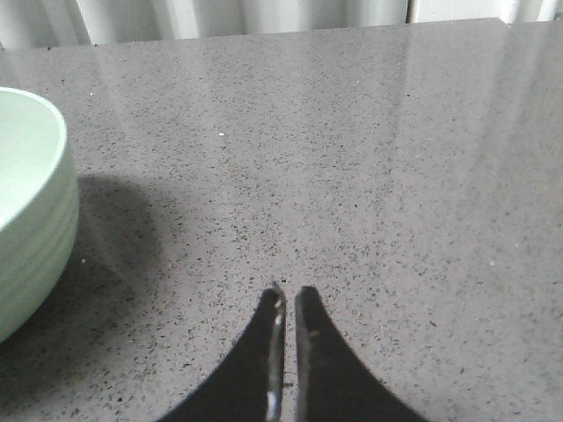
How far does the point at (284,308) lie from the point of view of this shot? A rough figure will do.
~0.10 m
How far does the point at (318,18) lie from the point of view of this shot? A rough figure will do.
~0.60 m
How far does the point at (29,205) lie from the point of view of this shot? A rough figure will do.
~0.19 m
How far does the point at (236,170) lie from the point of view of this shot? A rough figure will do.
~0.36 m
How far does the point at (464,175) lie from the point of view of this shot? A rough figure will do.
~0.34 m
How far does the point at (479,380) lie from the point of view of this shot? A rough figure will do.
~0.22 m
